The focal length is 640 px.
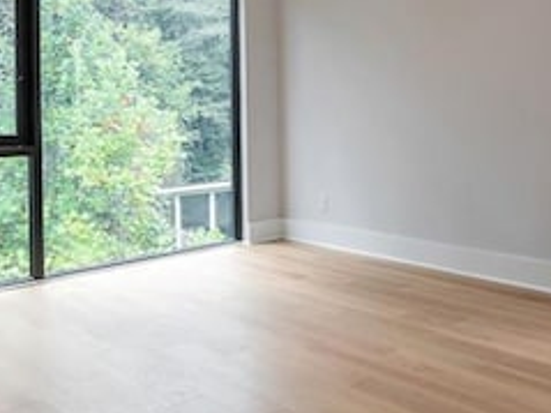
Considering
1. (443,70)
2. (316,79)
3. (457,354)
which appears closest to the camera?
(457,354)

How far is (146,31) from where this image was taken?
18.9 ft

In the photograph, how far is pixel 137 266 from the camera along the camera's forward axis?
4854 millimetres

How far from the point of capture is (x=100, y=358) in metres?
3.16

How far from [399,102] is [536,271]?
1.51m

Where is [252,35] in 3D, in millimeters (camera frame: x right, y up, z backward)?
(-216, 1536, -5556)

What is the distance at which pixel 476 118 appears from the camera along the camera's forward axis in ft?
14.7

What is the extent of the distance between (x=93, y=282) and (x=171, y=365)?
5.14 feet

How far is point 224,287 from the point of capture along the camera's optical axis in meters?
4.39

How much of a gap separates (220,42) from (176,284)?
2.33 m

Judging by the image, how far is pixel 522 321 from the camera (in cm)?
370

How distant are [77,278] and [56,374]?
1646 mm

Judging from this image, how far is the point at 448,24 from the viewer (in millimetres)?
4522

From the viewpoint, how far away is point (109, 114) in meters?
5.86

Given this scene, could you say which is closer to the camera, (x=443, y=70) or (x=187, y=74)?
(x=443, y=70)

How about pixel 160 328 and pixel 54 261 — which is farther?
pixel 54 261

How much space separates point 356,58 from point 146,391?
3.27 m

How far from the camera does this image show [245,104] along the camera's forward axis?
560 cm

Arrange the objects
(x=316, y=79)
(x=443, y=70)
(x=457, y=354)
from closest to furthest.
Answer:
(x=457, y=354) → (x=443, y=70) → (x=316, y=79)

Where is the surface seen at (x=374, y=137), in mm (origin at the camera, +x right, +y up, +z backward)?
(771, 572, -5101)

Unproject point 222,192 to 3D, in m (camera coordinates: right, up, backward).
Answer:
(-0.49, 0.15, -5.81)

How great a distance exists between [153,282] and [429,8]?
279 centimetres
